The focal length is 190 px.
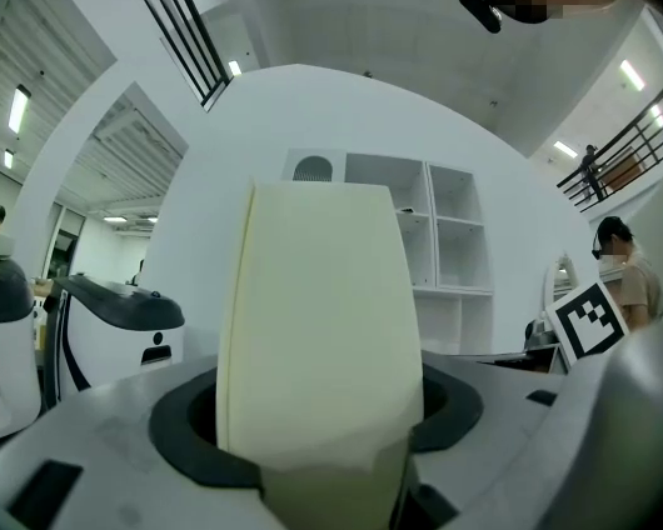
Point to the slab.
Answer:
(318, 350)

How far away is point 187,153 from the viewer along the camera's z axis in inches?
48.85

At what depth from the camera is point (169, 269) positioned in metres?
1.00

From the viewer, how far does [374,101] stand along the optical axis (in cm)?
128.1

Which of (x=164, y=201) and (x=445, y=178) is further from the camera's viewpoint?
(x=164, y=201)

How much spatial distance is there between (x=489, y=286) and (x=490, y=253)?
153mm

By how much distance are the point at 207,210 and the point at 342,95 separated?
149.1 centimetres

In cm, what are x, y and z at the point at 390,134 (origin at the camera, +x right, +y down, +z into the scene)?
(44.7, -93.9, 117.6)

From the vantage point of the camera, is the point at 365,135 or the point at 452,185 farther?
the point at 365,135

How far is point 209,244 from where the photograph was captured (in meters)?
1.03

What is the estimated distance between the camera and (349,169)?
0.95m

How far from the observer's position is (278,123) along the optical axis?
1240 mm

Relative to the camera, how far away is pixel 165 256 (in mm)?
1024

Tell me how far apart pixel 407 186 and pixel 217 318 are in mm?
1314

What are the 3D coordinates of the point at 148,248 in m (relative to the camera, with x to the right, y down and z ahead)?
(-1.369, -0.111, 1.049)

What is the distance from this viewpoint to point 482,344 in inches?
27.84

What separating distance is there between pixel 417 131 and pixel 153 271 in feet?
7.18

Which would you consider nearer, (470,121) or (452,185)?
(452,185)
